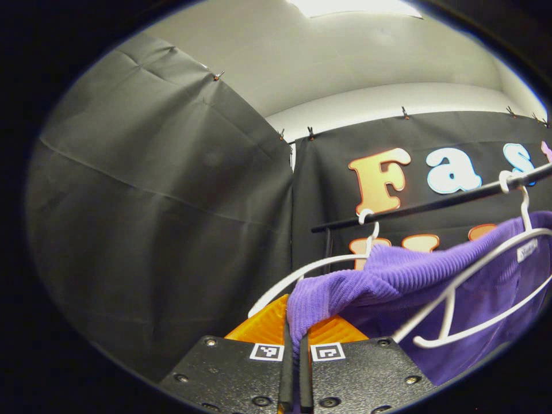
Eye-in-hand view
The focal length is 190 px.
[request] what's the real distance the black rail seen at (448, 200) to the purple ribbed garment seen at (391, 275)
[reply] Around 17.0 centimetres
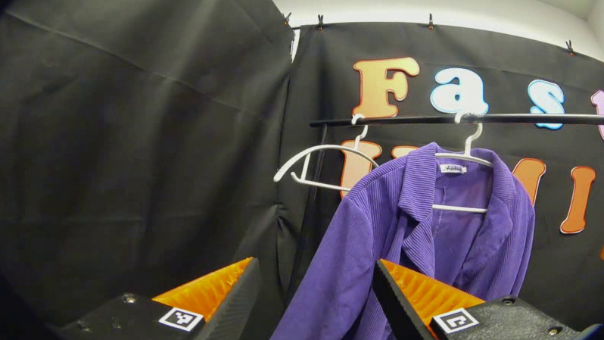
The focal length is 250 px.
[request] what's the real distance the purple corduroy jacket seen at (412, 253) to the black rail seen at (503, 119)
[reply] Around 28.1 centimetres
